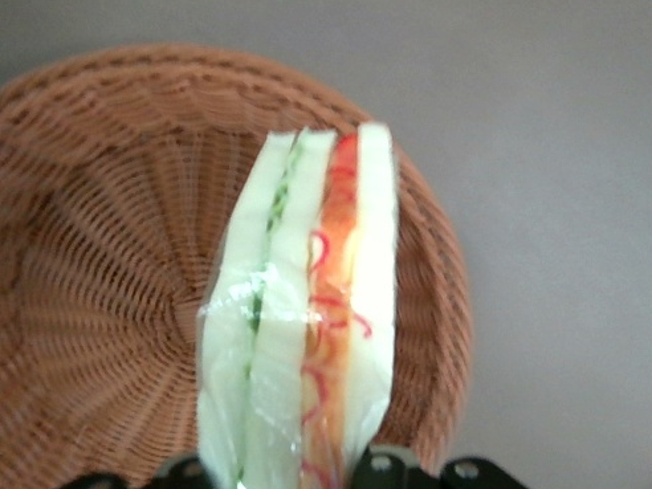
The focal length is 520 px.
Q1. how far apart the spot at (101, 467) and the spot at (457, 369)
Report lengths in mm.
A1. 215 mm

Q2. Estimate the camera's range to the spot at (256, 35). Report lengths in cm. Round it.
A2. 29 cm

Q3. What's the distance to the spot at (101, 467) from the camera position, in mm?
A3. 309 mm

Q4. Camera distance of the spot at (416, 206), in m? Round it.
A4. 0.26 m

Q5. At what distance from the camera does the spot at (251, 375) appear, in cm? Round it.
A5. 12 cm

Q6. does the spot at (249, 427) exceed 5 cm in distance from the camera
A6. yes

